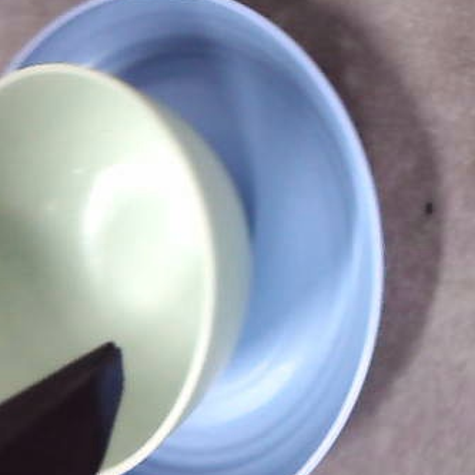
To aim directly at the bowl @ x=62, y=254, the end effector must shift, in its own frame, down.
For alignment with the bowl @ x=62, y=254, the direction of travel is left.
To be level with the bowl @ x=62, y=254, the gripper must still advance 147 mm.
